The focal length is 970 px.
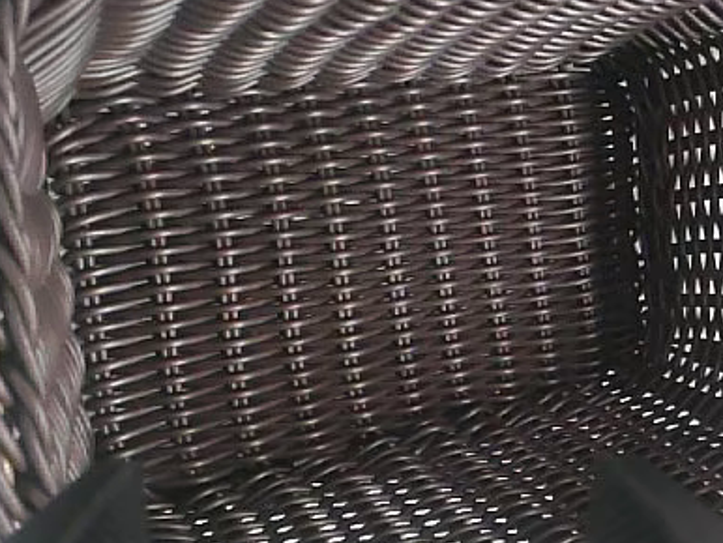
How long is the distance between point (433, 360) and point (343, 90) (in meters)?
0.091

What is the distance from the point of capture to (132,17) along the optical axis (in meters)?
0.208

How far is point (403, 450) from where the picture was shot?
0.982 feet

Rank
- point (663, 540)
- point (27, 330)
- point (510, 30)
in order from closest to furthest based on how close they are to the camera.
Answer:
1. point (663, 540)
2. point (27, 330)
3. point (510, 30)

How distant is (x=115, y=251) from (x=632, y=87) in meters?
0.183

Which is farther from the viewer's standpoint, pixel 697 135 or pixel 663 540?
pixel 697 135

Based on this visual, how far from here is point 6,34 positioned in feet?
0.553

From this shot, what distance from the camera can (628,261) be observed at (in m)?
0.348

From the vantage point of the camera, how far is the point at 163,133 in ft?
0.883

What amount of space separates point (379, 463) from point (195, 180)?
10.1cm

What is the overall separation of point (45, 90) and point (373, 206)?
11.2 centimetres

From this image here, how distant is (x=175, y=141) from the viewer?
27.1cm

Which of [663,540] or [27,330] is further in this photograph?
[27,330]

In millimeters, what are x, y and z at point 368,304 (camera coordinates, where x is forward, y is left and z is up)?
(303, -2, -10)

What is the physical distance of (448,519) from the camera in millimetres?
265

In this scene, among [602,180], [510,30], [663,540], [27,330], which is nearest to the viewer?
[663,540]

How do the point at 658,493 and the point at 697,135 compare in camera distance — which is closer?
the point at 658,493

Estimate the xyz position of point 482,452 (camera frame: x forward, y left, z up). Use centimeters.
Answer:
(30.0, -3.8, -5.7)

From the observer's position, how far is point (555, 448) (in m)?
0.302

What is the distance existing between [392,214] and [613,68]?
0.307ft

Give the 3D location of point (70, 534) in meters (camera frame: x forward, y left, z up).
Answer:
(0.094, 0.028, -0.026)

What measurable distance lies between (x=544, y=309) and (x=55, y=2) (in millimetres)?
207

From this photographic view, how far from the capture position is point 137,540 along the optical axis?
11.2 centimetres
